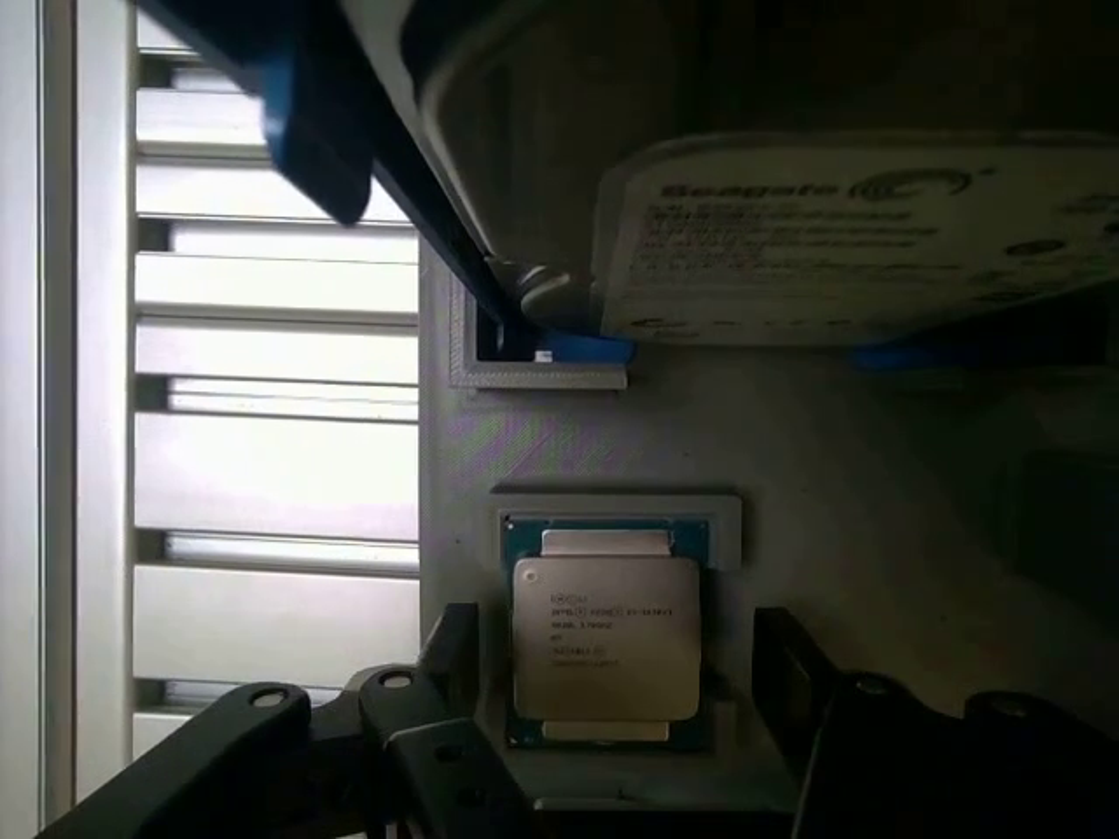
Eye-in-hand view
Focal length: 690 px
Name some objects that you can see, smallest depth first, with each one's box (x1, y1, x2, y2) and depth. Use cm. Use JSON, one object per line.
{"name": "silver computer processor", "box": [512, 556, 701, 722], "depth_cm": 15.1}
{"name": "slatted aluminum panel", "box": [131, 16, 420, 757], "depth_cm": 17.3}

